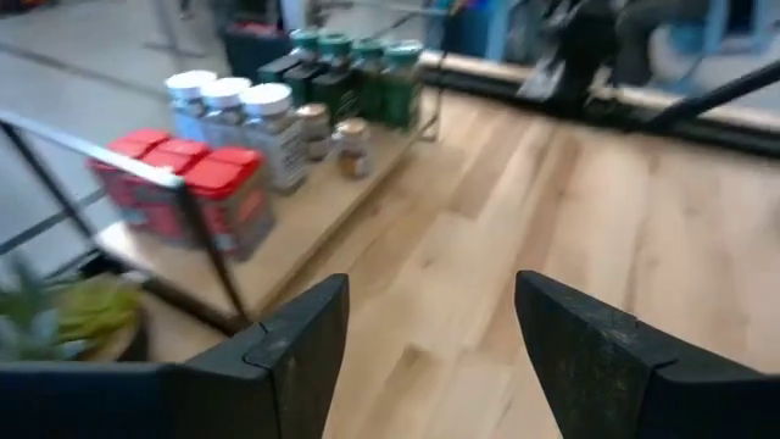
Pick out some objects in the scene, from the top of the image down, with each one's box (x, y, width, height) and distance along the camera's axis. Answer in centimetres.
green-capped spice jar: [283, 29, 41, 77], 46.6 cm
green-capped spice jar: [312, 33, 45, 91], 45.9 cm
green-capped spice jar: [352, 39, 32, 83], 48.6 cm
green-capped spice jar: [383, 40, 40, 90], 48.4 cm
white-capped spice bottle: [166, 70, 51, 71], 39.9 cm
white-capped spice bottle: [201, 77, 50, 72], 39.3 cm
white-capped spice bottle: [240, 83, 67, 111], 38.5 cm
wooden spice rack: [96, 118, 339, 201], 40.6 cm
red-lidded spice container: [88, 129, 80, 99], 35.4 cm
red-lidded spice container: [157, 139, 53, 22], 34.7 cm
red-lidded spice container: [185, 148, 90, 114], 31.4 cm
red-lidded spice container: [133, 149, 67, 97], 34.8 cm
green succulent plant: [0, 257, 139, 104], 27.3 cm

